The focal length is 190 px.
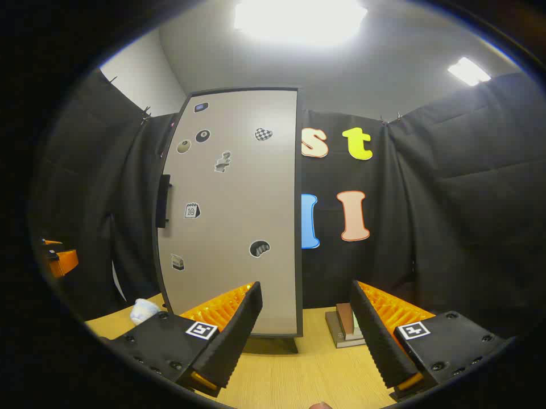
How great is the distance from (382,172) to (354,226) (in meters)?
0.406

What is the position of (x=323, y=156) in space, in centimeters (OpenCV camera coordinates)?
(28.2, -31.8, 98.7)

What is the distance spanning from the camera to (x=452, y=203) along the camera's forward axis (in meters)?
0.502

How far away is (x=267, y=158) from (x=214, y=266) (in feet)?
1.028

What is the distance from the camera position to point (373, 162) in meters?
0.939

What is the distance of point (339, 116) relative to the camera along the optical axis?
1041mm

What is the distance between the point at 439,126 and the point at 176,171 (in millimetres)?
1163

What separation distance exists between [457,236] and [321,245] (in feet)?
2.259

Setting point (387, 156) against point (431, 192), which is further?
point (387, 156)

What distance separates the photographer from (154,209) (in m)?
0.387

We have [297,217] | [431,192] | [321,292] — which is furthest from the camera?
[321,292]

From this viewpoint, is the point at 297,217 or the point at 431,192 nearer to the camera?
the point at 297,217

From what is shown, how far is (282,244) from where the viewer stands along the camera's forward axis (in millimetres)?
389

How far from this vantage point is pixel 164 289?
38.7 cm

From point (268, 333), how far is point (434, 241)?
79.0cm

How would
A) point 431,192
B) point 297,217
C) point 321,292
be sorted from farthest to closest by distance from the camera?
point 321,292 > point 431,192 > point 297,217

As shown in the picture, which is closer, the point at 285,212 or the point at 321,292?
the point at 285,212

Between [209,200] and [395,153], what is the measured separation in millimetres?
1040

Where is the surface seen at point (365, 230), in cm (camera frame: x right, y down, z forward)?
(49.3, 15.8, 87.1)

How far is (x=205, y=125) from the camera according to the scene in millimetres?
452

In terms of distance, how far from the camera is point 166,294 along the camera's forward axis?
0.385 m

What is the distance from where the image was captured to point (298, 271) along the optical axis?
1.235ft

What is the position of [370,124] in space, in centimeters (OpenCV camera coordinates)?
(63.5, -63.8, 99.9)
